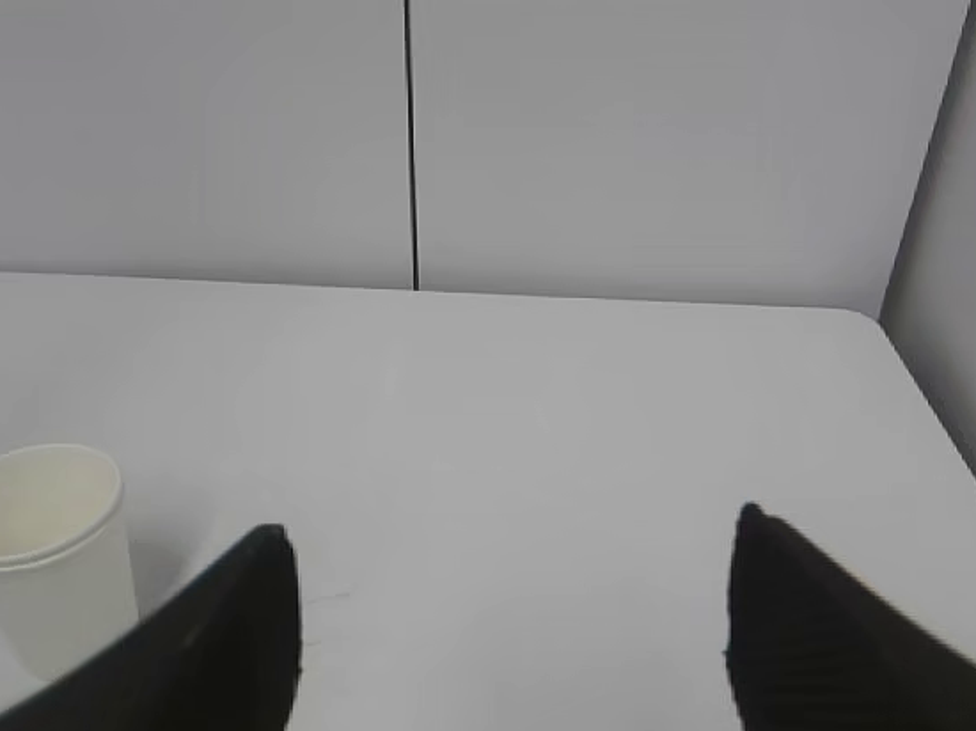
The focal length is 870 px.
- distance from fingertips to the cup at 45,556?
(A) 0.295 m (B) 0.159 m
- A
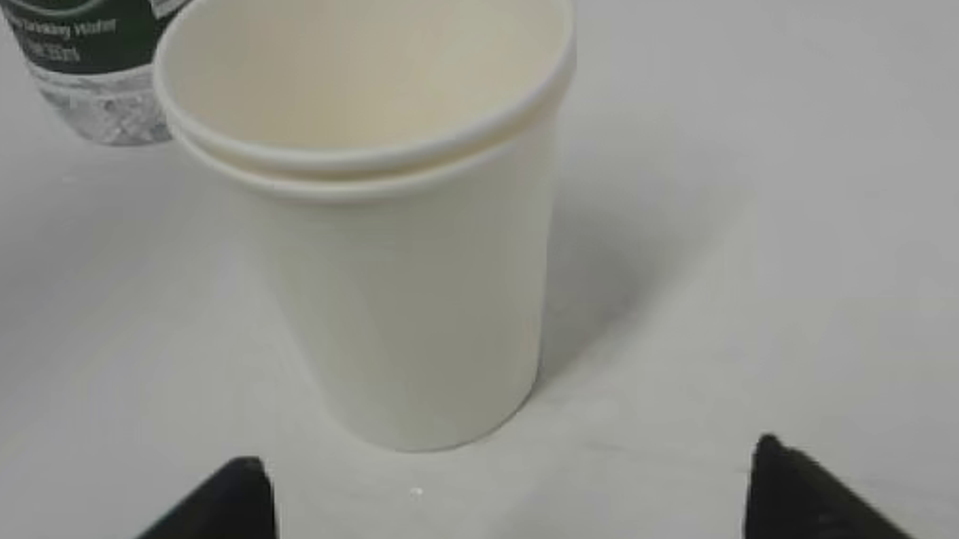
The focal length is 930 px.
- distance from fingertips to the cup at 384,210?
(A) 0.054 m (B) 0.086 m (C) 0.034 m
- A
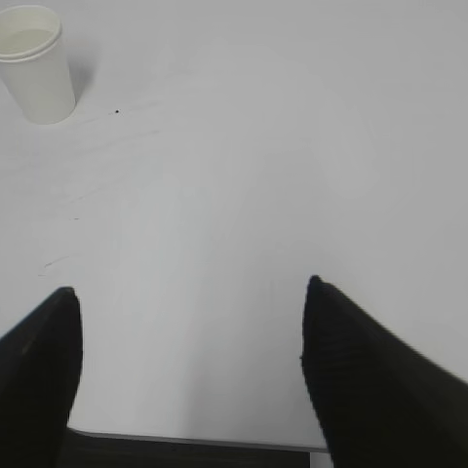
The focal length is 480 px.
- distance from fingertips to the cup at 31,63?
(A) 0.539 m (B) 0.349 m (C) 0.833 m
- B
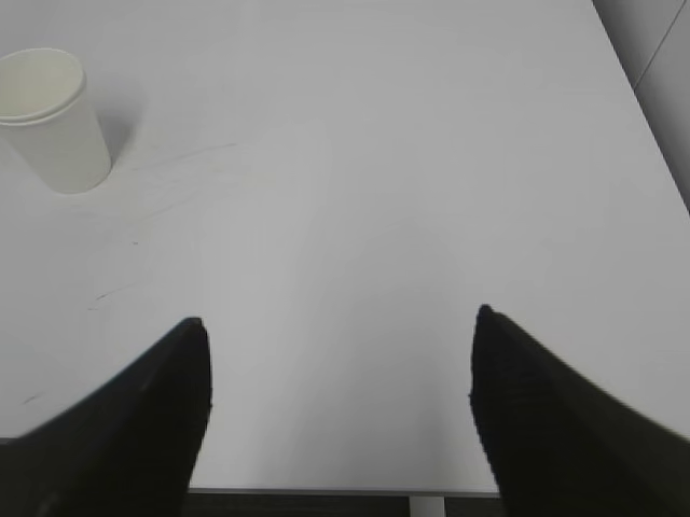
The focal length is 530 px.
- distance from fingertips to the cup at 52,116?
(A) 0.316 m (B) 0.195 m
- A
